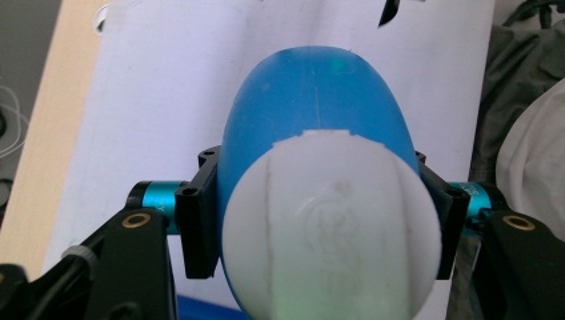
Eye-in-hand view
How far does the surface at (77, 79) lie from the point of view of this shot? roughly 40.4 centimetres
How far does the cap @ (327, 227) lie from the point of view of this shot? roughly 5.5 centimetres
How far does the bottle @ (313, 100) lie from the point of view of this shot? roughly 7.8 centimetres
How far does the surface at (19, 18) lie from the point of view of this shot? roughly 111.3 centimetres
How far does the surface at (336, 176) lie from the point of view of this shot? roughly 5.9 centimetres
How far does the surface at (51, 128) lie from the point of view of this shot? roughly 40.2 centimetres
